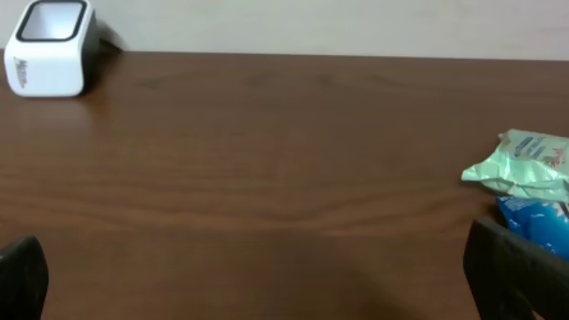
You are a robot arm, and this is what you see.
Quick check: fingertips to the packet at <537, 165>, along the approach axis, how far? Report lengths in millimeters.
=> Counting only the direction the gripper points, the packet at <537, 165> is ahead of the jaw tips by 214 mm.
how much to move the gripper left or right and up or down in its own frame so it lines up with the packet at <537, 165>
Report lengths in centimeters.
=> In the gripper frame, pointing the fingers straight at the packet at <537, 165> calls for a shift of 23.3 cm right and 10.4 cm down.
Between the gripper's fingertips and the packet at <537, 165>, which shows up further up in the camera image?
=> The packet at <537, 165> is further up in the camera image.
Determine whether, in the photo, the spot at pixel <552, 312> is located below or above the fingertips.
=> In the photo, the spot at pixel <552, 312> is below the fingertips.
